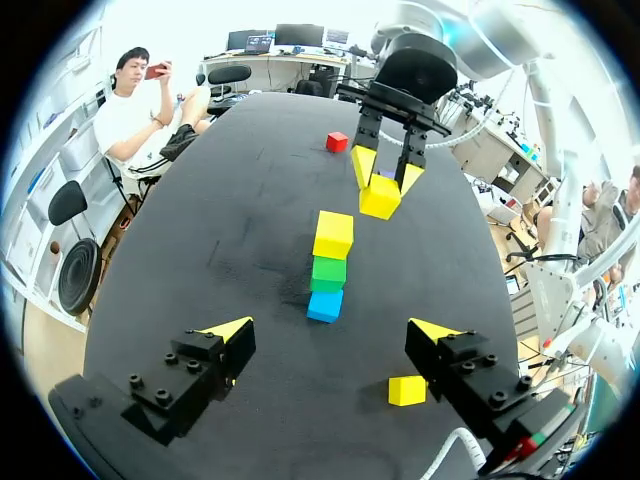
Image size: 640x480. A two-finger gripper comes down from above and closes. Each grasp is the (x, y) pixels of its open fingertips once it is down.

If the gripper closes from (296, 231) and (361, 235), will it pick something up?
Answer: Yes

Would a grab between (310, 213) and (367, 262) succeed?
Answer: Yes

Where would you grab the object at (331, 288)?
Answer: [[299, 254], [357, 267]]

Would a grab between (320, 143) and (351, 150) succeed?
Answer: Yes

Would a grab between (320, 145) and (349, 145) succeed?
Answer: Yes

